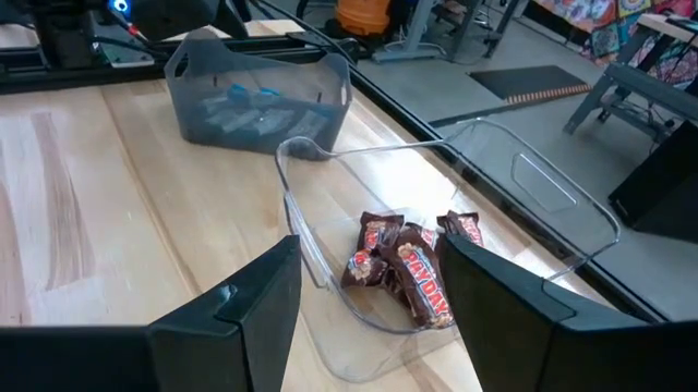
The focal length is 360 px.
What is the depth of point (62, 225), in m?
0.295
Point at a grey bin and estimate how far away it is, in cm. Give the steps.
Position in the image: (253, 101)
Endpoints: (167, 79), (344, 114)
Apparent size = sqrt((344 - 167)^2 + (114 - 79)^2) = 180 px
True size: about 18.4 cm
Distance = focal length * true size / apparent size = 360 * 18.4 / 180 = 36.8 cm
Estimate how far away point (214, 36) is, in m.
0.439
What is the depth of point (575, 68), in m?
3.729
